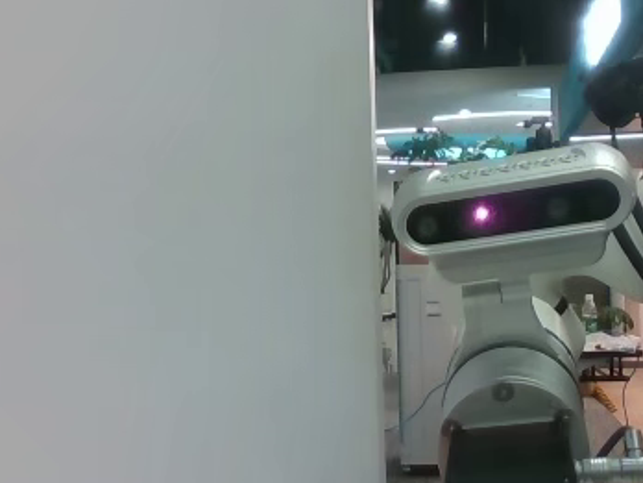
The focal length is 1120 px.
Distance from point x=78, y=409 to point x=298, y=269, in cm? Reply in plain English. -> About 20 cm apart.
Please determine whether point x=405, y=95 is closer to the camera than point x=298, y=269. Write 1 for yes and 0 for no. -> 0
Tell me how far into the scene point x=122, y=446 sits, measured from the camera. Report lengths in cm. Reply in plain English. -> Looks like 84 cm.
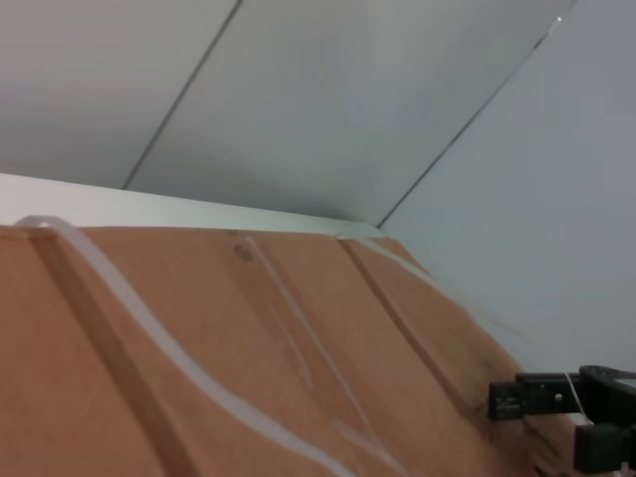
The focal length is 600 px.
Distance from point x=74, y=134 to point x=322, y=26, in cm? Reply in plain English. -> About 28 cm apart.
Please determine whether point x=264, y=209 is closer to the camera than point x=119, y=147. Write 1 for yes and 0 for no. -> 0
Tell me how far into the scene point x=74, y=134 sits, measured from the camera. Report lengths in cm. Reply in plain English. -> Looks like 59 cm.
